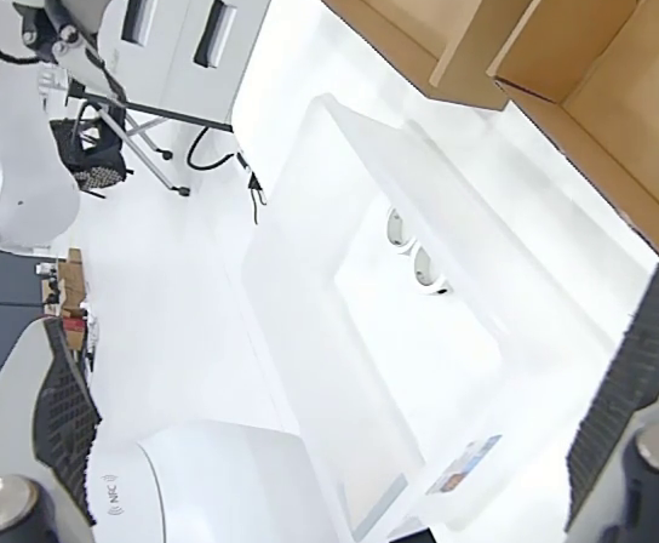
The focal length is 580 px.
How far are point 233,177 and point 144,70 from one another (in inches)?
59.46

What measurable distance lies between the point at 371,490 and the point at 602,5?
35.4cm

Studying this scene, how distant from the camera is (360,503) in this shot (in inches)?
15.74

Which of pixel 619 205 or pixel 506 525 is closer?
pixel 619 205

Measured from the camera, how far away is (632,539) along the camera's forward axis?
6.3 cm

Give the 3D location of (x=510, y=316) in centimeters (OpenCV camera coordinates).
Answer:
(9.3, 2.5, 30.3)

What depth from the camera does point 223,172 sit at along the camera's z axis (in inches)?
104.15

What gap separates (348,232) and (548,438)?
0.912 feet

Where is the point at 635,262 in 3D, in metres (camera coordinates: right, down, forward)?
(0.176, -0.005, 0.327)

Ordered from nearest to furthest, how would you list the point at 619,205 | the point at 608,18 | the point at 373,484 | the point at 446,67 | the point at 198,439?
the point at 619,205
the point at 608,18
the point at 446,67
the point at 373,484
the point at 198,439

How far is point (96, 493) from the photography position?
0.473 metres

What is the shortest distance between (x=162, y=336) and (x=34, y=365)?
311.9 cm

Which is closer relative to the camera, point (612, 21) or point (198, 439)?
point (612, 21)

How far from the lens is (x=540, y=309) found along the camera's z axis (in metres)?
0.347

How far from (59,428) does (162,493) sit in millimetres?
442

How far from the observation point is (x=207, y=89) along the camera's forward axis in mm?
1126

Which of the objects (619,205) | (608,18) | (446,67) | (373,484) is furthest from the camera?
(373,484)

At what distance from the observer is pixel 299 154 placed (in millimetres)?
492

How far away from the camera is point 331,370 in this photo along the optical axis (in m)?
0.498

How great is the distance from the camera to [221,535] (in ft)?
1.608

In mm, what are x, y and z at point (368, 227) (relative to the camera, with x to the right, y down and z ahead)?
(31, -41, 558)

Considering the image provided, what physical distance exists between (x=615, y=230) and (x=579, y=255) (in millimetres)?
29
